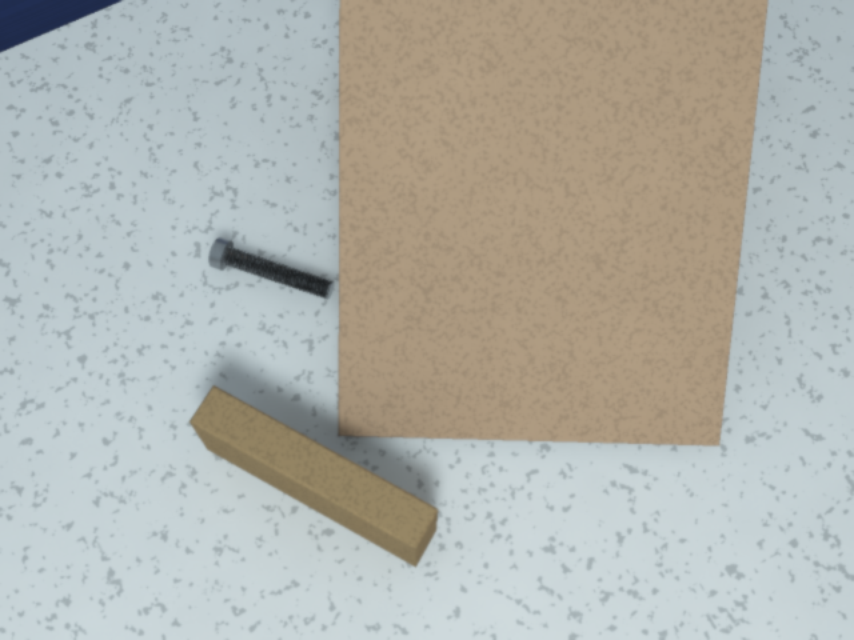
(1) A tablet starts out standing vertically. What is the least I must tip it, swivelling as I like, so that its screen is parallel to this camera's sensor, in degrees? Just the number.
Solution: 68
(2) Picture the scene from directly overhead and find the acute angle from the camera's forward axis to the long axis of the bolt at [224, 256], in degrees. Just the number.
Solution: 71
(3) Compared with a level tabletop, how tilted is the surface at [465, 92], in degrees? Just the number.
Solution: 39
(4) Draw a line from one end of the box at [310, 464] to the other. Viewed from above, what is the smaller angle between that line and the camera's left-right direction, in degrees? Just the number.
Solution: 29
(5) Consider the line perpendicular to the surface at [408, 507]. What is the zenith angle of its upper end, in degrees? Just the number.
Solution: 0
